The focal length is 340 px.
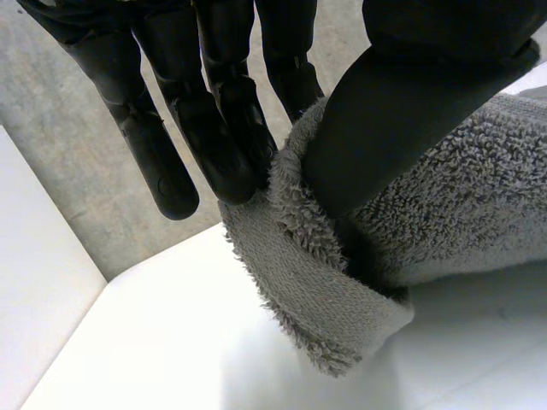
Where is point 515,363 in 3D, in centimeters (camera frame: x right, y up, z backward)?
(11.4, -7.3, -15.7)

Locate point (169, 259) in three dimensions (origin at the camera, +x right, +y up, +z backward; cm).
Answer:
(-18.4, -9.0, -58.9)

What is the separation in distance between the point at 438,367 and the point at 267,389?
0.10 meters

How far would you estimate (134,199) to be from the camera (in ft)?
2.10

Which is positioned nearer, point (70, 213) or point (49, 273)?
point (49, 273)

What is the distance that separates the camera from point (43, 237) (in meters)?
0.53

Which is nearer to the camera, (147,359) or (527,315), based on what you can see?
(527,315)

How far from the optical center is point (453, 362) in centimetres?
17.3

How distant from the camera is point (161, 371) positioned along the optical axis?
11.11 inches

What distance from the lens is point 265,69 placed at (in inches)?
24.93

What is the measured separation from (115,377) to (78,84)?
0.50 metres

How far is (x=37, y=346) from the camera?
0.42 m

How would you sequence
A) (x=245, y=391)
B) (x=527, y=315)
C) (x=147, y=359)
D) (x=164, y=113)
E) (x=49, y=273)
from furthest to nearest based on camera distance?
(x=164, y=113) > (x=49, y=273) > (x=147, y=359) > (x=245, y=391) > (x=527, y=315)

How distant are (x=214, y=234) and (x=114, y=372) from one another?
318mm

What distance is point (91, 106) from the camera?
23.36 inches

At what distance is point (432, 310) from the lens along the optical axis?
20.8 centimetres

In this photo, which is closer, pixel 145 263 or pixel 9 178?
pixel 9 178

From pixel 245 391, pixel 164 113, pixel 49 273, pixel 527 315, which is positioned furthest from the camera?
pixel 164 113

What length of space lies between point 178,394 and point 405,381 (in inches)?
6.46

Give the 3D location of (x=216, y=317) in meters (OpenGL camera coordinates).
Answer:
(-0.056, -0.106, -0.324)

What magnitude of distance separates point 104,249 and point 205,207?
0.21 meters

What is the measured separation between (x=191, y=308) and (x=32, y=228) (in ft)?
1.09

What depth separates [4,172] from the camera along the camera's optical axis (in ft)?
1.70
